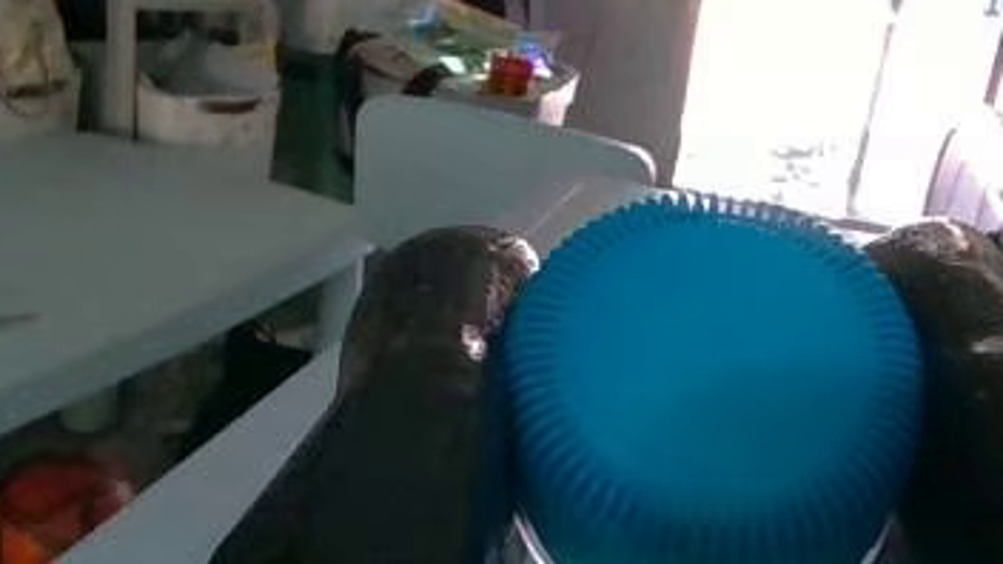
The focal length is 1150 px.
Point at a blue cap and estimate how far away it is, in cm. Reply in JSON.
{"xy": [713, 363], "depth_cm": 7.7}
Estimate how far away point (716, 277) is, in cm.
8.0
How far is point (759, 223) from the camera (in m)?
0.083
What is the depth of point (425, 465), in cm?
6.6
